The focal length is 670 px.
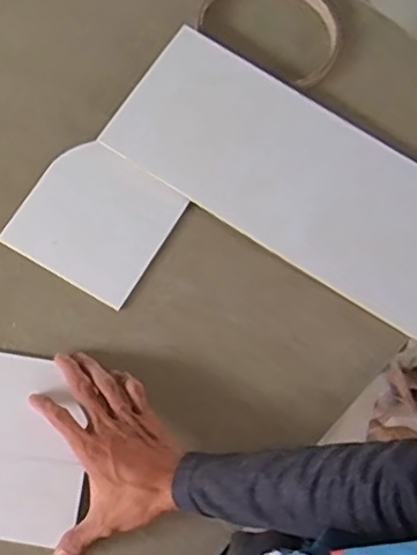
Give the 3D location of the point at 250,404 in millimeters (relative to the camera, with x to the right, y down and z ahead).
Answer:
(40, 129, 676)

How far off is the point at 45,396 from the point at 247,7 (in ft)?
1.73

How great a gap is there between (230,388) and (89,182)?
26.5cm

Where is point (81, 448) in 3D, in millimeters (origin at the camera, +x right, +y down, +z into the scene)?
(-113, 152, 578)

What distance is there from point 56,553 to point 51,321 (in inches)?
9.15

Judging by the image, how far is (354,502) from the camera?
19.03 inches

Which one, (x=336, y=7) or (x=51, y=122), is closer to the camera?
(x=51, y=122)

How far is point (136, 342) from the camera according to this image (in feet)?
2.22

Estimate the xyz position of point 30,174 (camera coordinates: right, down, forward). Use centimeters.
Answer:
(-19.4, -11.0, 73.2)

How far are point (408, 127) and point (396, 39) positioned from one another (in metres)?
0.11

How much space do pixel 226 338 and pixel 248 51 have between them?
1.139 ft

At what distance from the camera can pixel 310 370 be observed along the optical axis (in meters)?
0.69

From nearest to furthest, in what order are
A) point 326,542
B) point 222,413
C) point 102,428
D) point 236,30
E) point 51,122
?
point 326,542 → point 102,428 → point 222,413 → point 51,122 → point 236,30

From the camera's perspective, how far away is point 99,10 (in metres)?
0.83

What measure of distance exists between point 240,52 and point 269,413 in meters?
0.41

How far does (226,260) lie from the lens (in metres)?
0.72

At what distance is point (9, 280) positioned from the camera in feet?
2.24

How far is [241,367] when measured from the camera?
26.98 inches

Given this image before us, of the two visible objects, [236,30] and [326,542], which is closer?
[326,542]

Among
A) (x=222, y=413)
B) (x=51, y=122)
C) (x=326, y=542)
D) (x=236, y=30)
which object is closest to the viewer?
(x=326, y=542)

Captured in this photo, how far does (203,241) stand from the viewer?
0.73m

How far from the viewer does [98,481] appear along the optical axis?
1.851 ft

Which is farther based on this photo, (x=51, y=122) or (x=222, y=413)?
(x=51, y=122)
